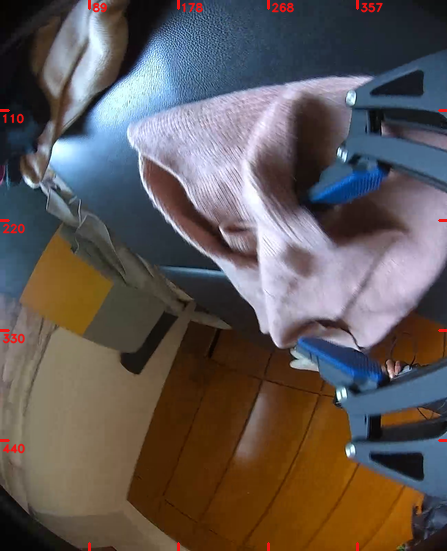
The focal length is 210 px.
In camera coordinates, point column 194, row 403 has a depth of 1.18 m.
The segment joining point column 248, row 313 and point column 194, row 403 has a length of 1.06 m.
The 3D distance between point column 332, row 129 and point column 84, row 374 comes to 1.28 m.
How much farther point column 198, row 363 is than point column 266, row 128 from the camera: 1.25 m.
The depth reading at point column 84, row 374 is 0.82 m.
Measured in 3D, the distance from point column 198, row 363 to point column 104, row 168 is 1.34 m.
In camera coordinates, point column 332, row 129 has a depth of 0.08 m.
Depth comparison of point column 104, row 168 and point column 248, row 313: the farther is point column 248, row 313.
